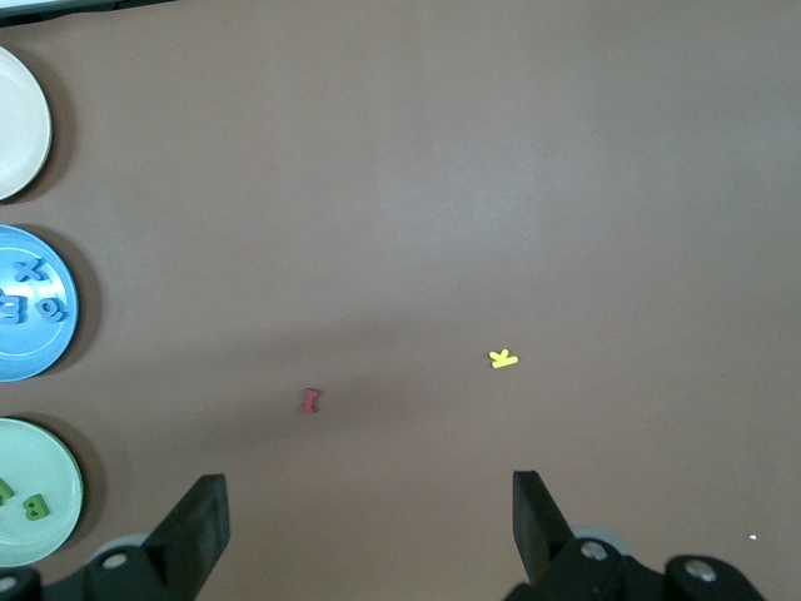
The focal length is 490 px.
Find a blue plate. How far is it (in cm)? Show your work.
Location: (38, 287)
Edge pixels: (39, 239), (39, 372)
Span in the image = 372 - 239 = 133 px
Physical span ≈ 16.8 cm
Distance from the camera = focal length × physical span / span in the image = 490 × 16.8 / 133 = 61.9 cm
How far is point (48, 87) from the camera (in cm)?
59.5
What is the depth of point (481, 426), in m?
0.64
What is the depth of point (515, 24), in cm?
58.8
